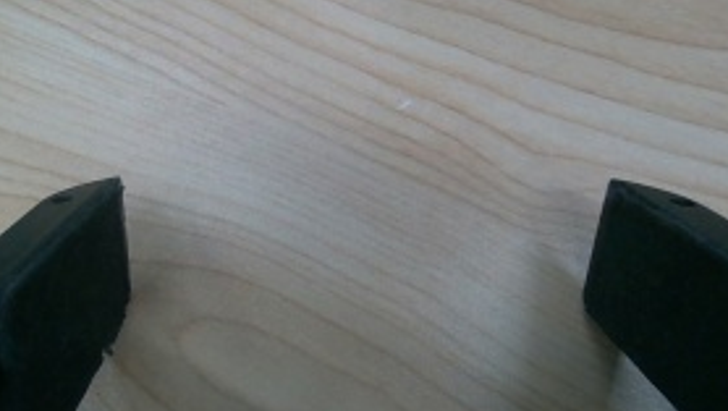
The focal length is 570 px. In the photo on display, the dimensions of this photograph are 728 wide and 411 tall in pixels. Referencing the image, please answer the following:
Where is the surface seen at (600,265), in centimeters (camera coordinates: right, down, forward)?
(3.6, 0.9, 9.3)

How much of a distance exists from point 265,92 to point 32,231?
6.5cm

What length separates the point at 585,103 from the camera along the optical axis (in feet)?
0.421

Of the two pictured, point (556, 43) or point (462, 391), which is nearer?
point (462, 391)

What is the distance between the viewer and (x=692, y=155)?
0.125 meters

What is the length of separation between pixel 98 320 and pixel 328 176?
0.175ft

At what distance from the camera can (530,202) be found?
0.117 meters

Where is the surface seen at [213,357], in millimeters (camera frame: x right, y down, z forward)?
(-26, 26, 97)

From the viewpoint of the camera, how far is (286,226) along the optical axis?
0.358ft

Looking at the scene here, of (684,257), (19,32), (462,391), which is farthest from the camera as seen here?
(19,32)

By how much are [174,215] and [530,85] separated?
3.21 inches

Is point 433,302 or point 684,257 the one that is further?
point 433,302

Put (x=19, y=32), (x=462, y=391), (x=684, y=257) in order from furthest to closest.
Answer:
(x=19, y=32) > (x=462, y=391) > (x=684, y=257)

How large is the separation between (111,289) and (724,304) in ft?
0.261

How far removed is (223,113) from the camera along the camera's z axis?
11.9 centimetres

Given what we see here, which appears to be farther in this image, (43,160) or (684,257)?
(43,160)

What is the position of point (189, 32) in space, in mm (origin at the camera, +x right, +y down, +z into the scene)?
(-40, -40, 127)

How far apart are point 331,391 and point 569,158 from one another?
0.068 m

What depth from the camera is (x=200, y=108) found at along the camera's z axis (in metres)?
0.119

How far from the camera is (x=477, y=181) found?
117mm

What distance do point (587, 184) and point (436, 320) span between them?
43mm

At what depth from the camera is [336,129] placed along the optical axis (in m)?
0.119

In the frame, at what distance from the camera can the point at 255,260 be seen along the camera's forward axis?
0.106 metres
